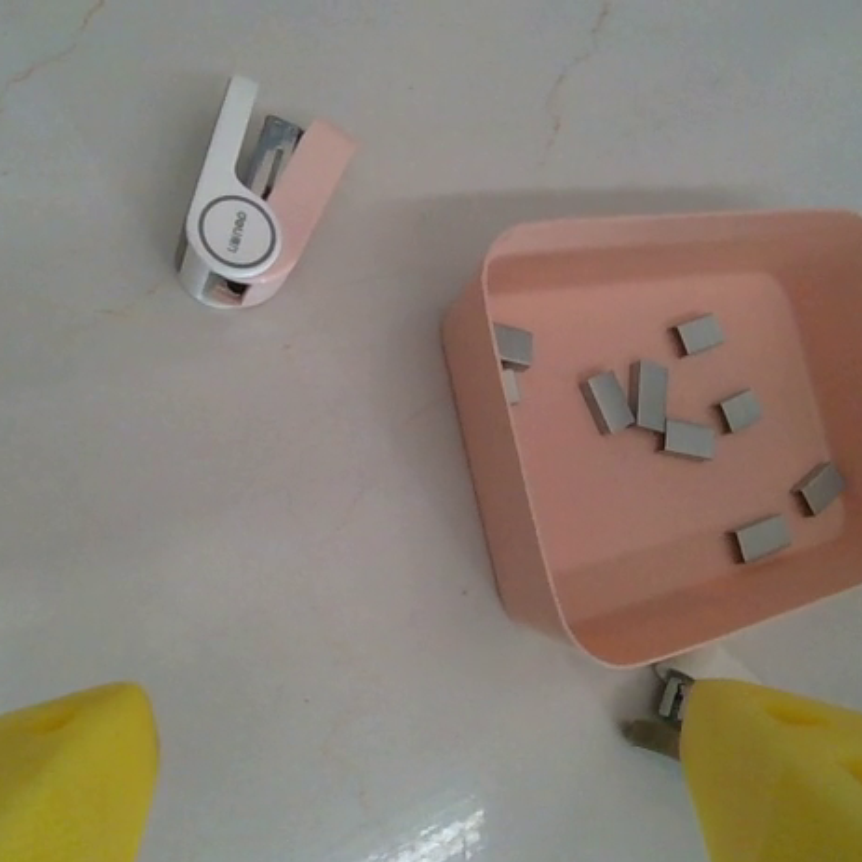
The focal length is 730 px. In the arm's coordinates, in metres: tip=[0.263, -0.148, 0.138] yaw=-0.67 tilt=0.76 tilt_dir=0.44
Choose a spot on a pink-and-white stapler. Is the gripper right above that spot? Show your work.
Pink-and-white stapler: at (257, 196)
Going straight down, the gripper lands at: (248, 659)
Offset right in the picture ~ -0.006 m
Offset up in the picture ~ 0.128 m
Picture right, in the arm's axes = (cos(yaw), sin(yaw)) = (cos(-0.67), sin(-0.67)) = (0.784, -0.621)
Picture up, in the arm's axes = (-sin(yaw), cos(yaw)) = (0.621, 0.784)
Move = offset right * picture right + offset up * picture up = -0.006 * (0.784, -0.621) + 0.128 * (0.621, 0.784) = (0.075, 0.104) m
Target = tip + move = (0.263, -0.148) + (0.075, 0.104) = (0.338, -0.044) m
Distance to move = sqrt(0.075**2 + 0.104**2) = 0.128 m
Lined up (within 0.02 m)? 0.128 >= 0.02, so no
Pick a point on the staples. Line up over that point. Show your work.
Staples: at (658, 401)
Going straight down, the gripper lands at: (248, 659)
Offset right in the picture ~ 0.144 m
Offset up in the picture ~ 0.086 m
Picture right, in the arm's axes = (cos(yaw), sin(yaw)) = (cos(-0.67), sin(-0.67)) = (0.784, -0.621)
Picture up, in the arm's axes = (-sin(yaw), cos(yaw)) = (0.621, 0.784)
Move = offset right * picture right + offset up * picture up = 0.144 * (0.784, -0.621) + 0.086 * (0.621, 0.784) = (0.166, -0.022) m
Target = tip + move = (0.263, -0.148) + (0.166, -0.022) = (0.429, -0.170) m
Distance to move = sqrt(0.166**2 + (-0.022)**2) = 0.167 m
Lined up before moving (within 0.02 m)? 0.167 >= 0.02, so no
